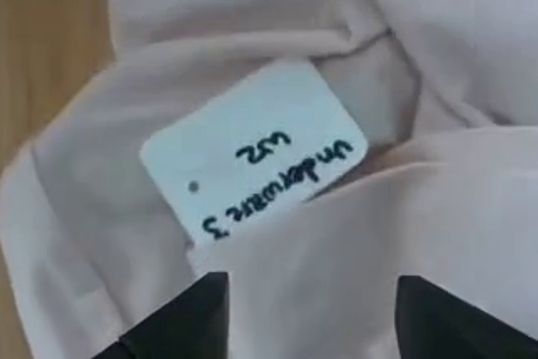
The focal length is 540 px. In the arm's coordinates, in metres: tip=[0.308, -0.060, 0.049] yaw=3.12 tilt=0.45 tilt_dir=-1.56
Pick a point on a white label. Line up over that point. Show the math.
White label: at (269, 142)
Where the gripper would land: (308, 302)
Offset right in the picture ≈ -0.009 m
Offset up in the picture ≈ 0.040 m
Picture right, in the arm's axes = (cos(yaw), sin(yaw)) = (cos(3.12), sin(3.12)) = (-1.000, 0.022)
Picture up, in the arm's axes = (-sin(yaw), cos(yaw)) = (-0.022, -1.000)
Move = offset right · picture right + offset up · picture up = -0.009 · (-1.000, 0.022) + 0.040 · (-0.022, -1.000) = (0.008, -0.040) m
Target = tip + move = (0.308, -0.060) + (0.008, -0.040) = (0.316, -0.100) m
Length of the move = √(0.008² + (-0.040)²) = 0.041 m
Lined up before moving (within 0.02 m)? 0.041 ≥ 0.02, so no
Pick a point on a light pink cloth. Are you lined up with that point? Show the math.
Light pink cloth: at (470, 19)
Where the gripper would land: (308, 302)
Offset right in the picture ≈ 0.042 m
Offset up in the picture ≈ 0.069 m
Picture right, in the arm's axes = (cos(yaw), sin(yaw)) = (cos(3.12), sin(3.12)) = (-1.000, 0.022)
Picture up, in the arm's axes = (-sin(yaw), cos(yaw)) = (-0.022, -1.000)
Move = offset right · picture right + offset up · picture up = 0.042 · (-1.000, 0.022) + 0.069 · (-0.022, -1.000) = (-0.044, -0.068) m
Target = tip + move = (0.308, -0.060) + (-0.044, -0.068) = (0.264, -0.128) m
Length of the move = √((-0.044)² + (-0.068)²) = 0.081 m
Lined up (within 0.02 m)? 0.081 ≥ 0.02, so no
